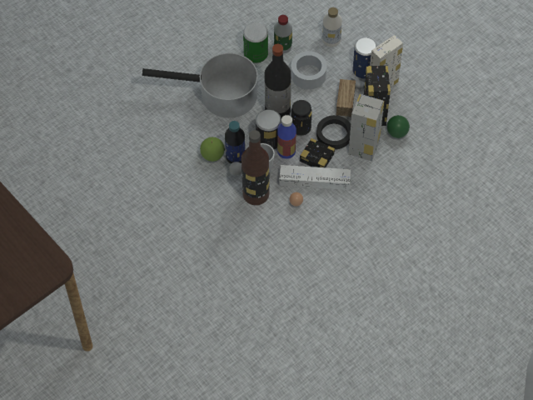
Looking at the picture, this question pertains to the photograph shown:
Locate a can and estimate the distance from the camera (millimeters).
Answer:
[268, 127], 3906 millimeters

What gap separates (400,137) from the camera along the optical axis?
398.6cm

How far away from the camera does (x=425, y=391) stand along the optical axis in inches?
141.87

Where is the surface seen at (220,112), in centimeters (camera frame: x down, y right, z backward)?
(-25.5, -13.6, -404.1)

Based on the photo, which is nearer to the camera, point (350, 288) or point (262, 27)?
point (350, 288)

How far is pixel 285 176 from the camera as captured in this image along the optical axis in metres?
3.91

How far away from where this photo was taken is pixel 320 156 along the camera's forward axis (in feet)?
12.96

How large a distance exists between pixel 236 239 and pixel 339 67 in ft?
2.19

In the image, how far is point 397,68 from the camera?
405.1 cm

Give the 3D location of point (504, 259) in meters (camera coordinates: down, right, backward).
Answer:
(0.165, 0.657, -3.805)

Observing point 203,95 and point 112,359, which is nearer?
point 112,359

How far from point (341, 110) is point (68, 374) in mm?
1110

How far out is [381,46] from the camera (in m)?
3.95

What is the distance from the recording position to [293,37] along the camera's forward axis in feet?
13.81

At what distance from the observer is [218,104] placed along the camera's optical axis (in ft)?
13.14

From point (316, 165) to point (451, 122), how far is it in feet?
1.42

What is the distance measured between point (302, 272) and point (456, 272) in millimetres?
423

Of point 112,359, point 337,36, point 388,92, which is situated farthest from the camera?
point 337,36
